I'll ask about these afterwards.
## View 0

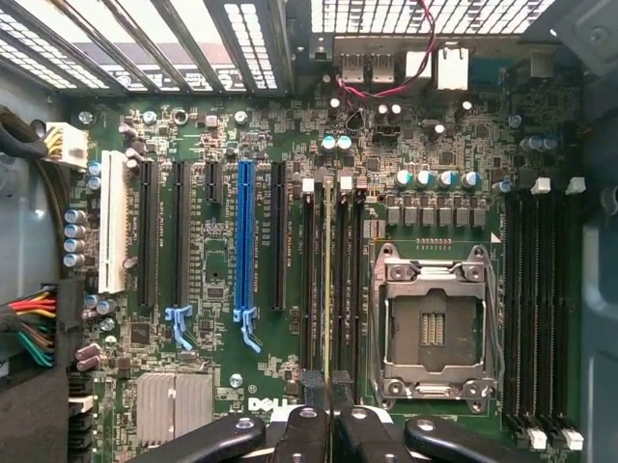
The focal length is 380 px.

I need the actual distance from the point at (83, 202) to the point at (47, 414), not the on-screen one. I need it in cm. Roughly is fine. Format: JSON {"estimate_cm": 12}
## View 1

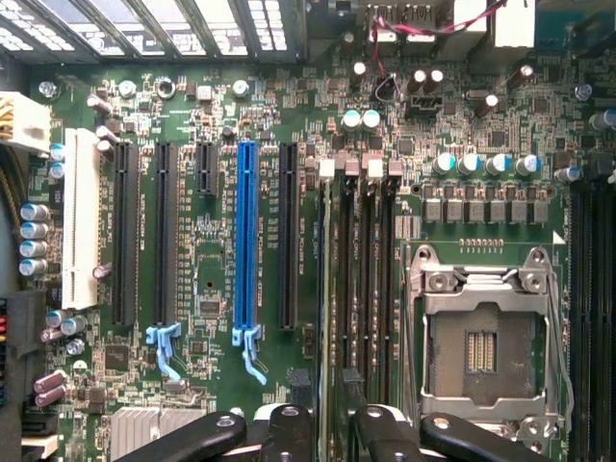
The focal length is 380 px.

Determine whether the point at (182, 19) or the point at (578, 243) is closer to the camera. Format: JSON {"estimate": "point at (182, 19)"}
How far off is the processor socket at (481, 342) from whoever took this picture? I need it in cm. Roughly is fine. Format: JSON {"estimate_cm": 19}
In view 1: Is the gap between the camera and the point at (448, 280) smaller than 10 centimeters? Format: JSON {"estimate": false}
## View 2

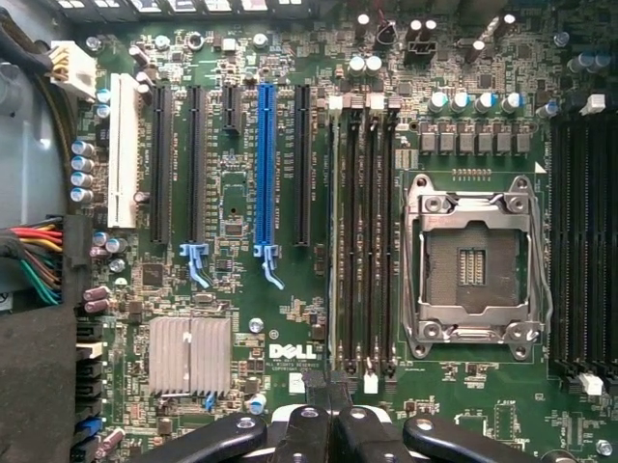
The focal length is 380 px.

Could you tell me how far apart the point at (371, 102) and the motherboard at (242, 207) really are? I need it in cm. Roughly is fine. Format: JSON {"estimate_cm": 9}
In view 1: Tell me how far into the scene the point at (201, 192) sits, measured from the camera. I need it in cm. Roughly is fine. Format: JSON {"estimate_cm": 18}
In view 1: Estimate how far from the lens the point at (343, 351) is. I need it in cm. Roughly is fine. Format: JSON {"estimate_cm": 19}
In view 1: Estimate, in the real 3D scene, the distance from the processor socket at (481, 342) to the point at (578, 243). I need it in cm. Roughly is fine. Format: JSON {"estimate_cm": 7}
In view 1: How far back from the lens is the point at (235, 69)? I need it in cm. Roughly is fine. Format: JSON {"estimate_cm": 19}
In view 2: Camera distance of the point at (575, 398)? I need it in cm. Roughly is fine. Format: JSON {"estimate_cm": 21}
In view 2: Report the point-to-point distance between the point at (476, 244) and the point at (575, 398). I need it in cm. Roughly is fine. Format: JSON {"estimate_cm": 10}
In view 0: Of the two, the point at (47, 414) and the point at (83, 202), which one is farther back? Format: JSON {"estimate": "point at (83, 202)"}
